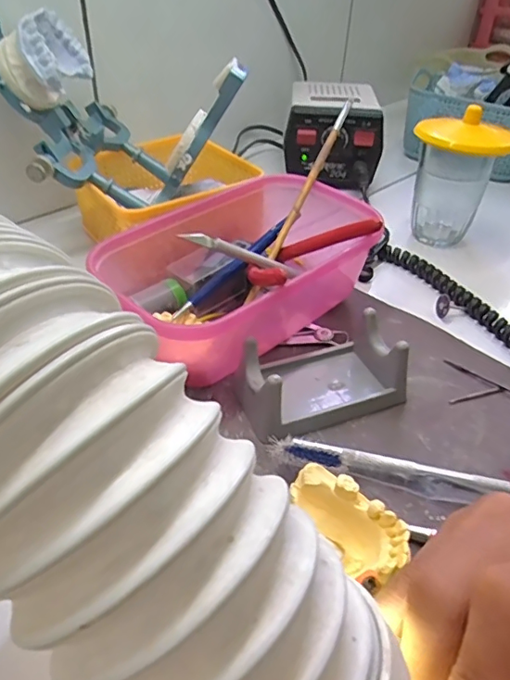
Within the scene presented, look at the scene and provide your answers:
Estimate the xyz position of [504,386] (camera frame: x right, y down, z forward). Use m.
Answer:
(0.160, 0.030, 0.337)

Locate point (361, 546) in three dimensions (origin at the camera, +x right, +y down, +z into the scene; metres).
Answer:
(0.045, 0.087, 0.223)

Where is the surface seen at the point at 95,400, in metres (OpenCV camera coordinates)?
(-0.027, 0.010, 0.090)

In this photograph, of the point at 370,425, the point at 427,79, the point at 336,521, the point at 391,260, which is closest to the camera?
the point at 336,521

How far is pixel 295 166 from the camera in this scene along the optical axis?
1.849 feet

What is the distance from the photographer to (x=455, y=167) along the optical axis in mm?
437

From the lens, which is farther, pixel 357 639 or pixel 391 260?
pixel 391 260

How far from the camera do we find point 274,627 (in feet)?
0.303

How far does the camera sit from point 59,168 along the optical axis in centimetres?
39.0

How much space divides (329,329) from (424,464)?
0.126m

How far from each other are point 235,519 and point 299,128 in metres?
0.512

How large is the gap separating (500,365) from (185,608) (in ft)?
1.054

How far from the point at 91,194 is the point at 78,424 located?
37.4 cm

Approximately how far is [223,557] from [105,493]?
0.024 metres

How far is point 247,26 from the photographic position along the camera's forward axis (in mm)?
605

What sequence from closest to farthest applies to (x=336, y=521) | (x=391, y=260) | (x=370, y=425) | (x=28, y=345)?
1. (x=28, y=345)
2. (x=336, y=521)
3. (x=370, y=425)
4. (x=391, y=260)

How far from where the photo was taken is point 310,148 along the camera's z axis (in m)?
0.553

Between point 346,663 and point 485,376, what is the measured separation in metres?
0.277

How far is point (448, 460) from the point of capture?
29.0 cm

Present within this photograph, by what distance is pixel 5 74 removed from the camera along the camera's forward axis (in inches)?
15.18

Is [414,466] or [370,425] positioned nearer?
[414,466]

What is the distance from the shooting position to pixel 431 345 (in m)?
0.369

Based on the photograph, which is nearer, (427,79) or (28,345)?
(28,345)
